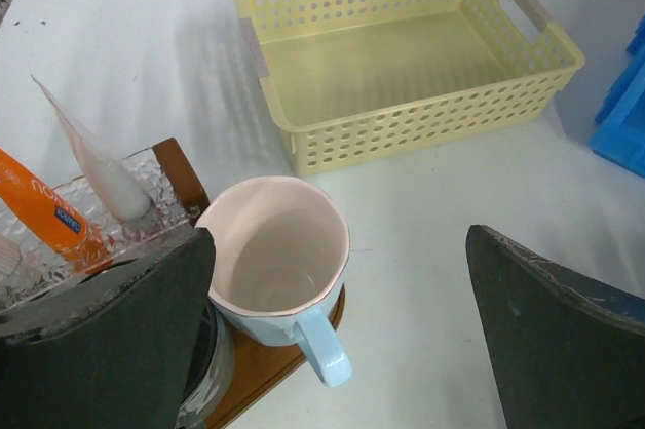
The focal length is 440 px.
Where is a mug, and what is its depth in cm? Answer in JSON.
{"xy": [277, 228], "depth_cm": 28.0}
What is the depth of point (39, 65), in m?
0.482
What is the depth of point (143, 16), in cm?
53.3
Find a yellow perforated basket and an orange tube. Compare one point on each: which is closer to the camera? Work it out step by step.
Yellow perforated basket: pixel (402, 67), depth: about 50.6 cm
Orange tube: pixel (44, 212), depth: about 27.0 cm
Depths: 27.0 < 50.6
Answer: orange tube
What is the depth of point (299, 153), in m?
0.381
